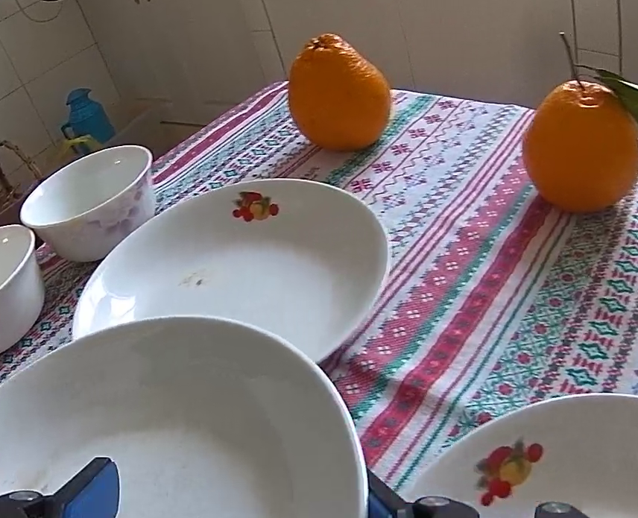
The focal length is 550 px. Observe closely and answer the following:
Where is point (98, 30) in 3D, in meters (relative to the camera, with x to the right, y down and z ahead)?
(-0.736, -0.836, 1.746)

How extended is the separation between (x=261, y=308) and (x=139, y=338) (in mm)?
146

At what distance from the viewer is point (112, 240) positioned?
1.236ft

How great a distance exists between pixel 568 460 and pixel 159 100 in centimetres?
185.4

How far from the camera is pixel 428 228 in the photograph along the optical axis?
346mm

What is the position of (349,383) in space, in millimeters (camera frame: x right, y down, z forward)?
(16, 60, 267)

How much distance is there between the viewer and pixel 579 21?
0.855 meters

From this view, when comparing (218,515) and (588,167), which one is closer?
(218,515)

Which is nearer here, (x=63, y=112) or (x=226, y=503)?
(x=226, y=503)

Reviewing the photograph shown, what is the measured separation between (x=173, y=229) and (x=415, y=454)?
22.0cm

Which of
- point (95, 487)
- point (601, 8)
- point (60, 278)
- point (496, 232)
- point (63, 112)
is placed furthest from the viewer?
point (63, 112)

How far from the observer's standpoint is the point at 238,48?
1439 mm

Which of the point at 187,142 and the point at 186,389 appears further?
the point at 187,142

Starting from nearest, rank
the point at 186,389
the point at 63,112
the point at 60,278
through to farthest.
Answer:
the point at 186,389
the point at 60,278
the point at 63,112

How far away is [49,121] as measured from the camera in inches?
68.06

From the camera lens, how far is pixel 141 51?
1.692 meters

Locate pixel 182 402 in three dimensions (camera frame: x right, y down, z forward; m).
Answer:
(-0.044, 0.046, 0.171)

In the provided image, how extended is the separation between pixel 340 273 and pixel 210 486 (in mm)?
180

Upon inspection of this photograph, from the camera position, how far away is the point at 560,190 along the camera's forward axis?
0.324 meters

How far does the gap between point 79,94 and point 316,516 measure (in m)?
1.785

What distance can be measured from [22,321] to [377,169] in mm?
278

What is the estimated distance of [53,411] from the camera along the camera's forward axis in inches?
7.08

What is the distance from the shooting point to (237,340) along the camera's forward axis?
0.543 feet
